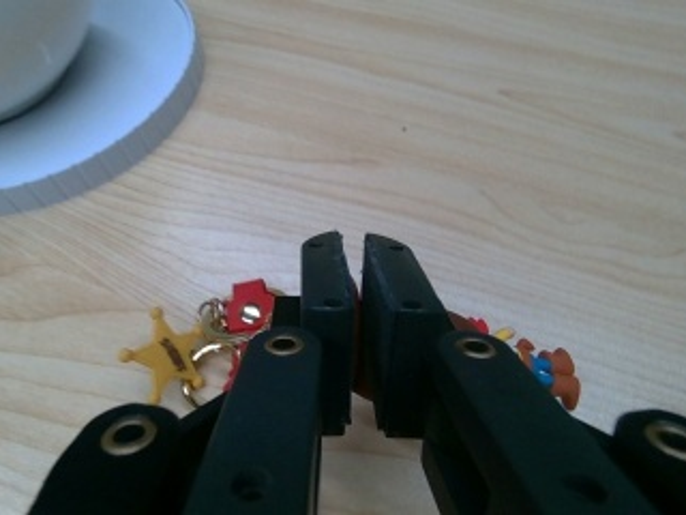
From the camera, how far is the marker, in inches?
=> I can't answer that: there isn't a marker in the photo.
Give the pixel coordinates of the yellow star charm.
=> [163, 355]
